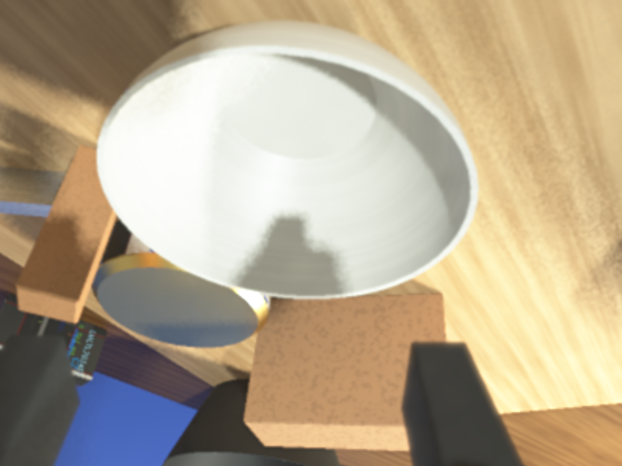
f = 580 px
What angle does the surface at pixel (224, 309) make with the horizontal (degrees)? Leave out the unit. 0
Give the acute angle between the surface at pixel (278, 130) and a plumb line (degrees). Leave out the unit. 90
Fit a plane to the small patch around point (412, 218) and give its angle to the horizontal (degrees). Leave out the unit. 64
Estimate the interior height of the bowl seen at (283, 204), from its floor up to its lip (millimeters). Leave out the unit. 45
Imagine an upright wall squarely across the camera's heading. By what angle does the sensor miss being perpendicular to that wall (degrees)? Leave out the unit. 54
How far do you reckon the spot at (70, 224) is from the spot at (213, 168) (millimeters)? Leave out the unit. 58
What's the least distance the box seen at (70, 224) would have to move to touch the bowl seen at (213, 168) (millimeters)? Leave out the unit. 26
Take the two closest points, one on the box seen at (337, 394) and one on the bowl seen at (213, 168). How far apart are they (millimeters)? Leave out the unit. 84
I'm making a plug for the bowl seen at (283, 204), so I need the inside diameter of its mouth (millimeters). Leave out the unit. 109
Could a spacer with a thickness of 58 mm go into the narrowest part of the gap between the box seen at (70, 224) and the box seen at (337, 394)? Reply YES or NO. YES
